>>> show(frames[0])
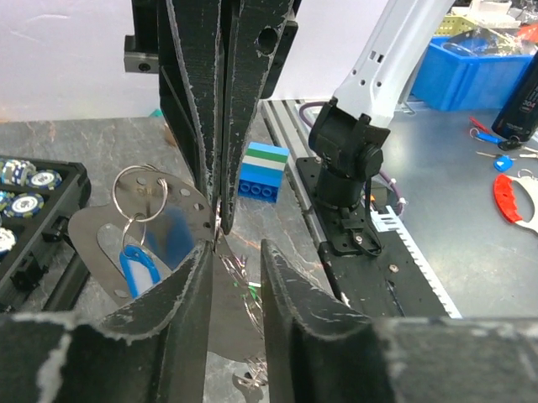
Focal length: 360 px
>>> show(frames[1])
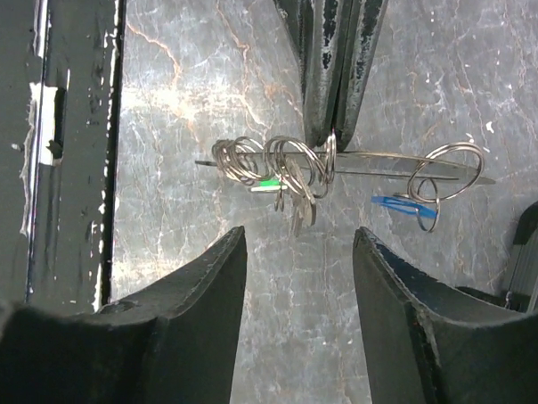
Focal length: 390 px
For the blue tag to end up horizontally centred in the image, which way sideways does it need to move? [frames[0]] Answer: Right
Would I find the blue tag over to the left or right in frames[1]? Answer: Right
